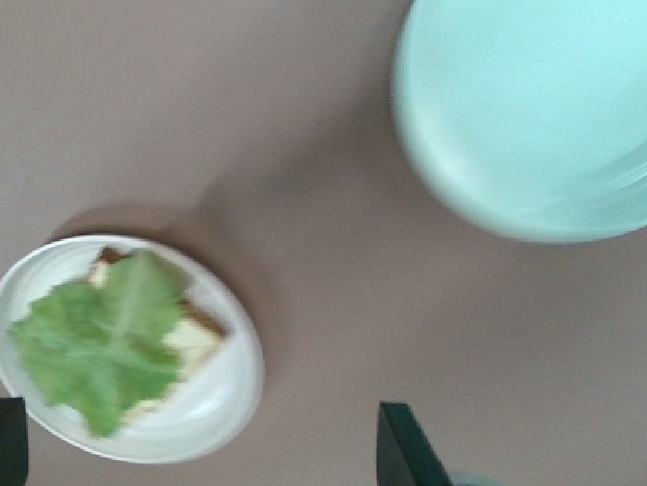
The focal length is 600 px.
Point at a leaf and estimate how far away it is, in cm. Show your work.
Position in the image: (94, 355)
Edge pixels: (71, 283), (151, 399)
Size in pixels = sqrt((151 - 71)^2 + (399 - 283)^2) = 141 px
Actual size: about 10.1 cm
Depth = focal length * actual size / size in pixels = 600 * 10.1 / 141 = 43.0 cm
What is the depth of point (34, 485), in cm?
53.2
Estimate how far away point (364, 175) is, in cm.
37.3
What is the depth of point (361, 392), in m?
0.440
